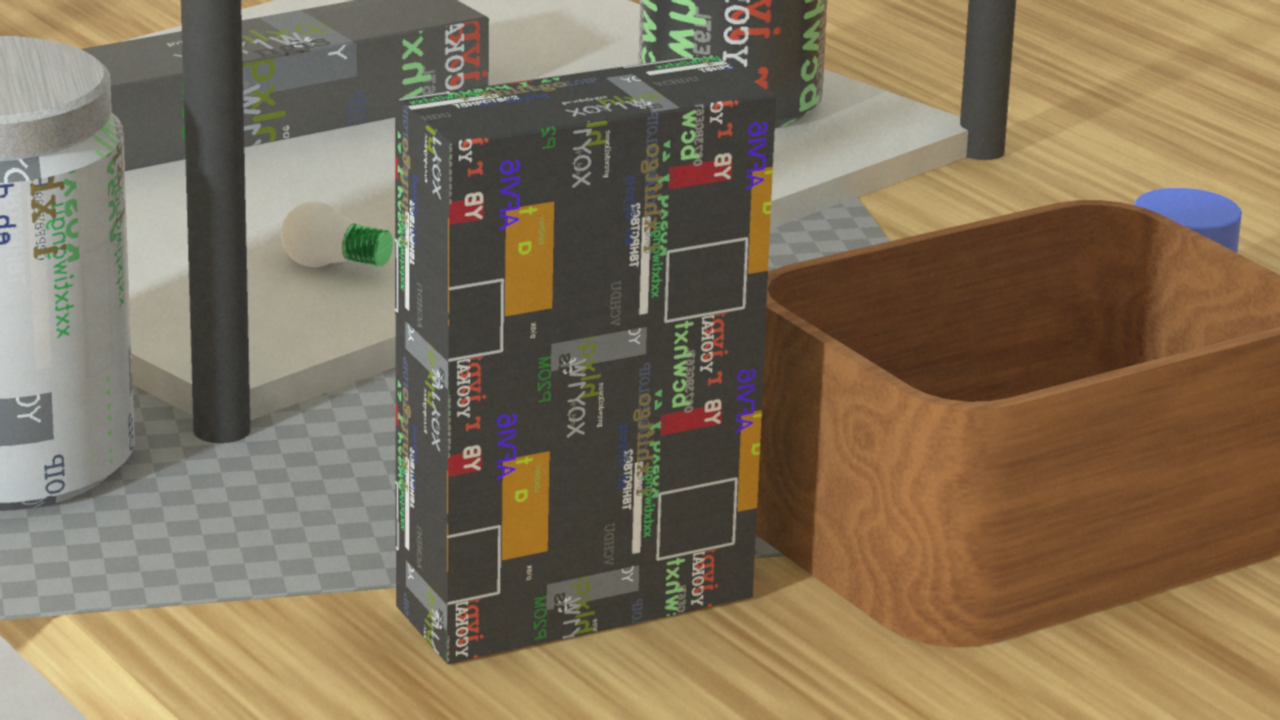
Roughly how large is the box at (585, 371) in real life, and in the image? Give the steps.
Physical span ≈ 17.1 cm
Edge pixels: (585, 72), (585, 634)
Apparent span = 634 − 72 = 562 px
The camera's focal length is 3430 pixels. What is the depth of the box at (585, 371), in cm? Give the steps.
Distance = focal length × physical span / apparent span = 3430 × 17.1 / 562 = 104.4 cm
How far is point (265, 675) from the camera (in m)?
1.015
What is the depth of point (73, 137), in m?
1.065
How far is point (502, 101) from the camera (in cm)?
98.4
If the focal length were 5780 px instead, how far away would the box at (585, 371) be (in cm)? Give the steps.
Distance = focal length × physical span / apparent span = 5780 × 17.1 / 562 = 175.9 cm
